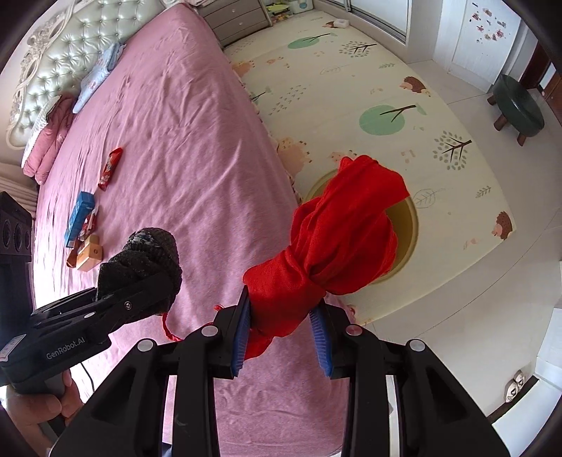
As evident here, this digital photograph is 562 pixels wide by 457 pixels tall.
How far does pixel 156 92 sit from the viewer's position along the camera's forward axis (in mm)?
385

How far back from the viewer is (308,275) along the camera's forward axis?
0.087 m

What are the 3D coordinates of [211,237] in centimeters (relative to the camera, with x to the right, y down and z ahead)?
(-8.8, 0.1, 27.2)

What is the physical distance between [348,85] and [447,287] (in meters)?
0.955

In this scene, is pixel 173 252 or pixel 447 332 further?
pixel 447 332

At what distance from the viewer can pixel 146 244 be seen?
135 mm

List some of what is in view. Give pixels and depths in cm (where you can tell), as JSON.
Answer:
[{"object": "pink bed", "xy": [183, 148], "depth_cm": 32.1}, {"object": "knotted red cloth", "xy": [337, 246], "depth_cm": 8.0}, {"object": "blue box", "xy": [79, 218]}, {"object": "tan box", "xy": [90, 257]}, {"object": "red snack wrapper", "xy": [111, 169], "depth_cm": 37.1}, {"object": "green stool", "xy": [516, 109]}]

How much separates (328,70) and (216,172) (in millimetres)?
981

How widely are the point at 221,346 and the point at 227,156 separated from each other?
0.922ft

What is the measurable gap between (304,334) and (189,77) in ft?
1.791

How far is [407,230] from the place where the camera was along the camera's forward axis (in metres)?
0.461

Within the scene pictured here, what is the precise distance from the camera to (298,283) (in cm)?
8.8

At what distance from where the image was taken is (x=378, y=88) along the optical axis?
750 millimetres

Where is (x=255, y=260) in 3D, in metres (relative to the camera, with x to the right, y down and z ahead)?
(-0.028, 0.028, 0.249)

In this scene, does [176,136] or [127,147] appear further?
[127,147]

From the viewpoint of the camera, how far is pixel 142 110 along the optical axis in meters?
0.390

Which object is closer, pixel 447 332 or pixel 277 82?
pixel 447 332

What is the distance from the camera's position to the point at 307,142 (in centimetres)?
80.8
